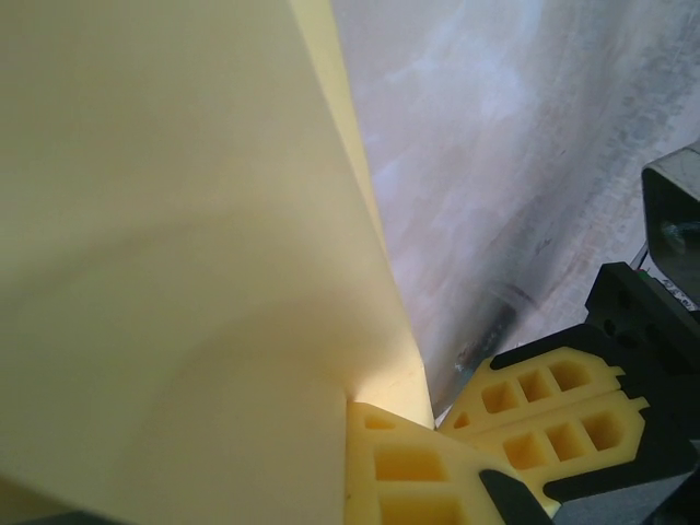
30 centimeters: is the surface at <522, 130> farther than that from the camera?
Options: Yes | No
No

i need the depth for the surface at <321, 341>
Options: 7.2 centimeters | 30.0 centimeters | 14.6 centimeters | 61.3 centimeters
7.2 centimeters

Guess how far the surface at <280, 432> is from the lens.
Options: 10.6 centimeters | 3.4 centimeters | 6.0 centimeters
6.0 centimeters

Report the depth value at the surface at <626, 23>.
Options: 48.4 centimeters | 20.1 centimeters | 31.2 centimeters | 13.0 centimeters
13.0 centimeters

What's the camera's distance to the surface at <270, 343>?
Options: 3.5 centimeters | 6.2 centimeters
6.2 centimeters

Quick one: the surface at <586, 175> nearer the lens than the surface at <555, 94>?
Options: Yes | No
No

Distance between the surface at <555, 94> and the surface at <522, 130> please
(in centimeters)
1.7 centimeters

